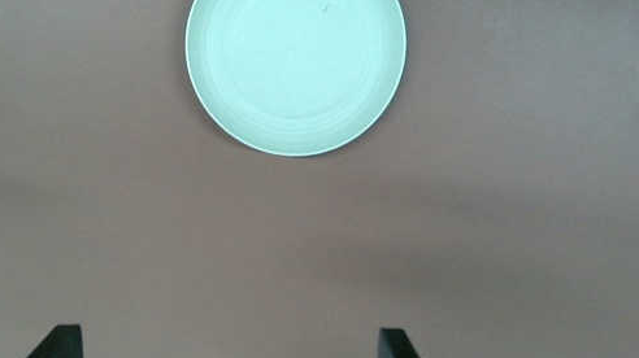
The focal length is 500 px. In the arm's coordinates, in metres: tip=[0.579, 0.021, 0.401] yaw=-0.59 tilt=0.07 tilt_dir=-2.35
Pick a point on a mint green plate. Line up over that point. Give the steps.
Mint green plate: at (298, 30)
Going straight down, the gripper lands at: (259, 147)
Error right in the image ≈ 0.043 m
Error up in the image ≈ 0.123 m
Image right, in the arm's axes = (cos(yaw), sin(yaw)) = (cos(-0.59), sin(-0.59)) = (0.831, -0.556)
Image up, in the arm's axes = (-sin(yaw), cos(yaw)) = (0.556, 0.831)
Move = error right * image right + error up * image up = 0.043 * (0.831, -0.556) + 0.123 * (0.556, 0.831) = (0.104, 0.078) m
Goal = tip + move = (0.579, 0.021) + (0.104, 0.078) = (0.683, 0.099) m
Length of the move = sqrt(0.104^2 + 0.078^2) = 0.130 m
Already lined up (within 0.02 m)? 0.130 >= 0.02, so no
